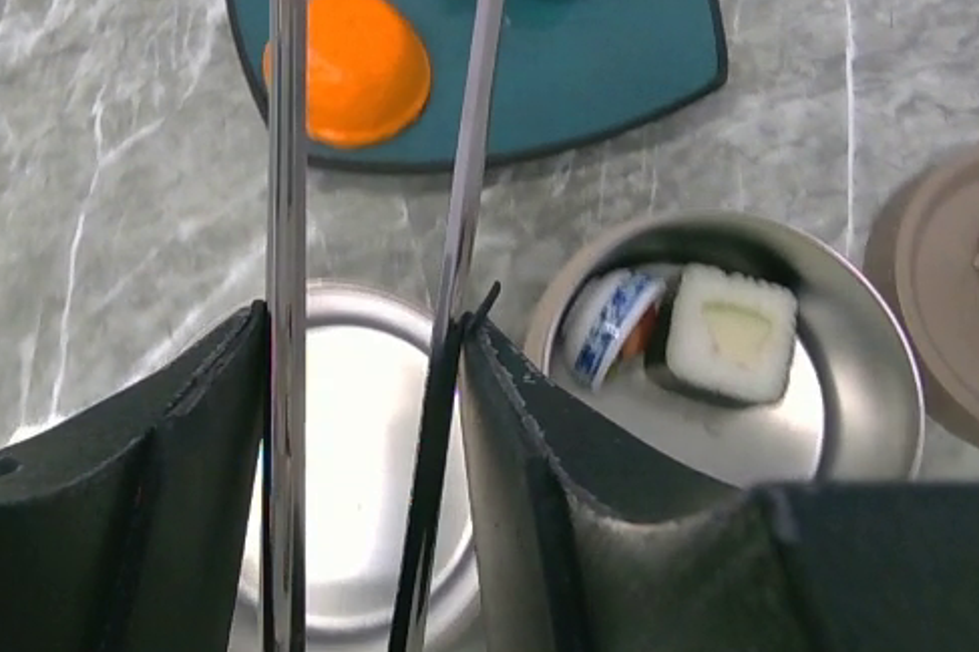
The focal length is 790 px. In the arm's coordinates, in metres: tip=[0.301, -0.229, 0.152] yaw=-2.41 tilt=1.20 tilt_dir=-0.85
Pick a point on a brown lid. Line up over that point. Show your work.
Brown lid: pixel (953, 248)
Going straight down, the gripper lands at: (373, 403)
Gap right in the image ≈ 0.207 m
Gap up in the image ≈ 0.056 m
Image right, in the arm's axes = (cos(yaw), sin(yaw)) = (cos(-2.41), sin(-2.41)) = (-0.744, -0.668)
Image up, in the arm's axes = (-sin(yaw), cos(yaw)) = (0.668, -0.744)
Move = gap right × image right + gap up × image up = 0.207 × (-0.744, -0.668) + 0.056 × (0.668, -0.744) = (-0.117, -0.180) m
Goal = tip + move = (0.301, -0.229) + (-0.117, -0.180) = (0.184, -0.409) m
Length of the move = √((-0.117)² + (-0.180)²) = 0.215 m
Lined up before moving (within 0.02 m)? 0.215 ≥ 0.02, so no
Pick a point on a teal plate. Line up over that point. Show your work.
Teal plate: pixel (610, 49)
Going straight down, the gripper lands at: (373, 403)
Gap right in the image ≈ 0.089 m
Gap up in the image ≈ 0.134 m
Image right, in the arm's axes = (cos(yaw), sin(yaw)) = (cos(-2.41), sin(-2.41)) = (-0.744, -0.668)
Image up, in the arm's axes = (-sin(yaw), cos(yaw)) = (0.668, -0.744)
Move = gap right × image right + gap up × image up = 0.089 × (-0.744, -0.668) + 0.134 × (0.668, -0.744) = (0.023, -0.159) m
Goal = tip + move = (0.301, -0.229) + (0.023, -0.159) = (0.324, -0.388) m
Length of the move = √(0.023² + (-0.159)²) = 0.161 m
Lined up before moving (within 0.02 m)? 0.161 ≥ 0.02, so no
